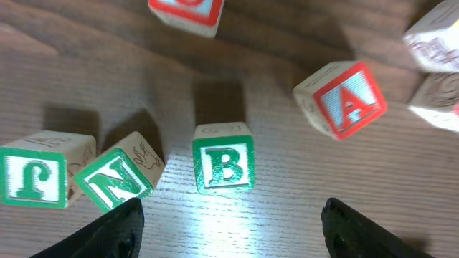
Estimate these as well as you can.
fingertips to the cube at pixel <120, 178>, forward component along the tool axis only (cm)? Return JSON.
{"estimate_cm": 2.1}
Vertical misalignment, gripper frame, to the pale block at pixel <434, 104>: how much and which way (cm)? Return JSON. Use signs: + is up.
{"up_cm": 2.7}
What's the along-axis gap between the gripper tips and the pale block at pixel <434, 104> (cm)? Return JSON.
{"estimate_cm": 5.4}
